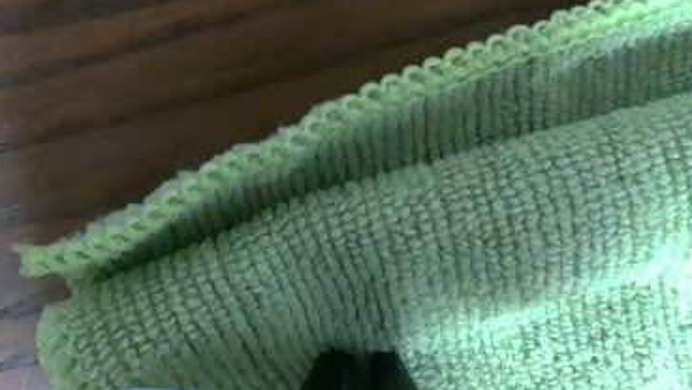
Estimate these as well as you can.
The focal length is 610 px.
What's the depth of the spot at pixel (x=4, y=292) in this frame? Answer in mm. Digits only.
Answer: 88
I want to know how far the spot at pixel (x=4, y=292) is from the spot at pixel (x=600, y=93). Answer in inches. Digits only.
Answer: 3.5
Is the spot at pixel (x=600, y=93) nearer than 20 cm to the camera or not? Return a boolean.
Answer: True
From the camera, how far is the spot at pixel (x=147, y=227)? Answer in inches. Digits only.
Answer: 3.2
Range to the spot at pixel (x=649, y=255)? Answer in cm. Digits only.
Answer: 8.6
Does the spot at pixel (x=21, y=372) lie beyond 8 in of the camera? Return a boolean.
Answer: False
